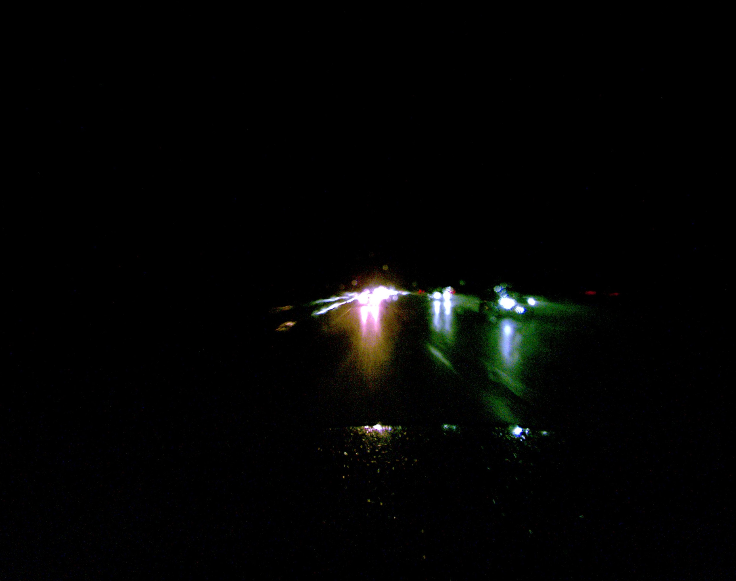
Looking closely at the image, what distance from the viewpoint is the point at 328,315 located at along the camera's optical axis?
18.6 meters

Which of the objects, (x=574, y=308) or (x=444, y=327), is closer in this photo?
(x=444, y=327)

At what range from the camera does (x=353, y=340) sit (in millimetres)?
8802

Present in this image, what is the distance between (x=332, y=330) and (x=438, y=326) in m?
4.68

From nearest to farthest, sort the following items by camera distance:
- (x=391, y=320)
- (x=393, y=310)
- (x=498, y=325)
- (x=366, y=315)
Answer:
(x=498, y=325)
(x=391, y=320)
(x=366, y=315)
(x=393, y=310)

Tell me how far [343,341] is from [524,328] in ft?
23.5

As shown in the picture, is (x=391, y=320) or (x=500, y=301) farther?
(x=500, y=301)

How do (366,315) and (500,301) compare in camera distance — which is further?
(366,315)

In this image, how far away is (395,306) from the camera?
25871 millimetres

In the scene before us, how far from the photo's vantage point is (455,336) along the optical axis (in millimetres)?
9087

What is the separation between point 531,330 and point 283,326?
36.5ft

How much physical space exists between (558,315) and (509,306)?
2.32 metres

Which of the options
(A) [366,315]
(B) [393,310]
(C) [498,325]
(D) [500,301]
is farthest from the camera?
(B) [393,310]

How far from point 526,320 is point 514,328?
306 cm

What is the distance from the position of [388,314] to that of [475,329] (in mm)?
7673

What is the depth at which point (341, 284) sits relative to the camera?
72.5 m

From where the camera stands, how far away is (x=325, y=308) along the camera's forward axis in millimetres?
25690

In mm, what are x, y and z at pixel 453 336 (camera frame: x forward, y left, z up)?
(9031, -2941, -1486)

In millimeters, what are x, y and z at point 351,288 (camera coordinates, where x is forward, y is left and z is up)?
(76022, 5327, 1474)

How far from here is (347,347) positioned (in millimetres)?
7827

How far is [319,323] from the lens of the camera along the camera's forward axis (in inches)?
555

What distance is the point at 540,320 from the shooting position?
12190mm

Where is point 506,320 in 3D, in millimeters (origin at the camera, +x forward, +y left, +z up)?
(12748, -6789, -1322)
